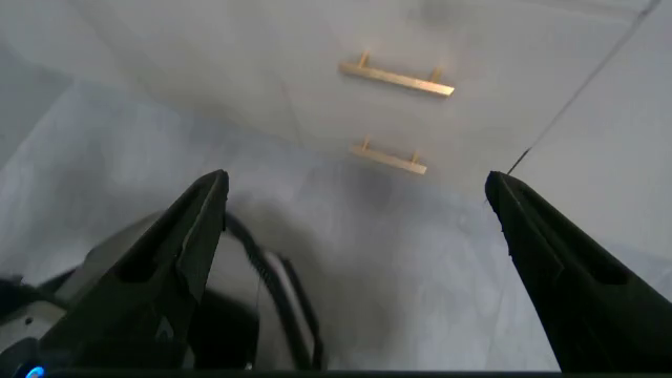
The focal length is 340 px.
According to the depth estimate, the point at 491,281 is 69.2 centimeters from the camera.
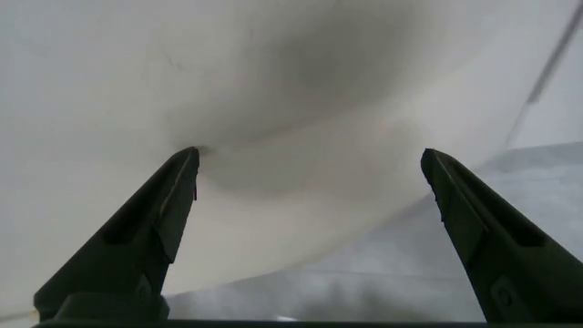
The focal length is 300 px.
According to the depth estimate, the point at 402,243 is 61.1 centimeters from the camera.
